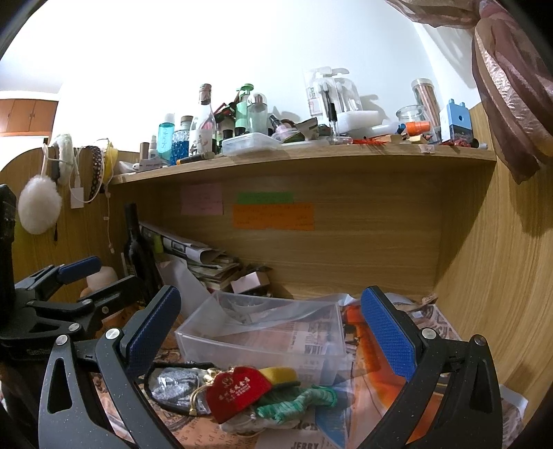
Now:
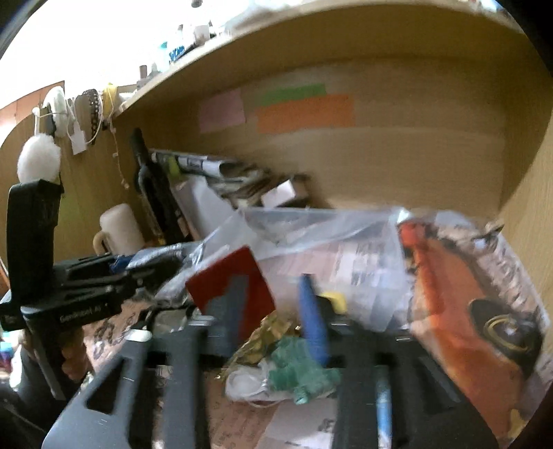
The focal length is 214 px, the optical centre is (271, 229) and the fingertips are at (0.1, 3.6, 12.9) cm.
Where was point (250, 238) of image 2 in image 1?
[221, 317]
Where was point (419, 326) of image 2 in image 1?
[360, 380]
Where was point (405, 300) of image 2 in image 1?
[348, 363]
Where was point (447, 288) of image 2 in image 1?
[382, 352]
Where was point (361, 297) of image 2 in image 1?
[312, 362]
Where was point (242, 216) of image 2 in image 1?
[217, 299]
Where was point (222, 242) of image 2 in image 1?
[200, 319]
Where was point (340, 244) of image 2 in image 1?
[295, 324]
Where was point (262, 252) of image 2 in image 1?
[231, 329]
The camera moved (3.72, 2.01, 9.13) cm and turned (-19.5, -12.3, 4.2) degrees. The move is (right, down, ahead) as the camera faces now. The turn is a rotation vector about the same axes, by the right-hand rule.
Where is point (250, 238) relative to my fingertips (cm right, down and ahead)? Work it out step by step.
Same point in image 1: (221, 317)
Lens distortion: too large to triangulate
Depth: about 39.1 cm
Right of the camera: about -3.9 cm
Down from the camera: about 1.8 cm
Offset = (right, down, depth) - fingertips = (-3.9, 1.8, 39.1) - (0.1, 3.6, 12.9) = (-4.0, -1.8, 26.2) cm
Is that point where the fingertips would close? no
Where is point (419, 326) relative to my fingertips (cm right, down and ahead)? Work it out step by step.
Same point in image 1: (360, 380)
Lens distortion: too large to triangulate
Depth: about 18.4 cm
Right of the camera: about 17.1 cm
Down from the camera: about 11.3 cm
Offset = (right, down, depth) - fingertips = (17.1, 11.3, 18.4) - (0.1, 3.6, 12.9) = (17.0, 7.7, 5.5) cm
Is that point where the fingertips would close? no
